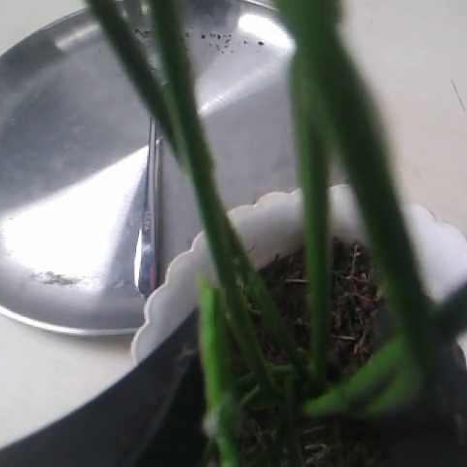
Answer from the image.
Left or right of the gripper: the dark soil located at <334, 443>? right
My camera shows the dark soil located at <334, 443>; should I move up or down in this frame to point straight at it? down
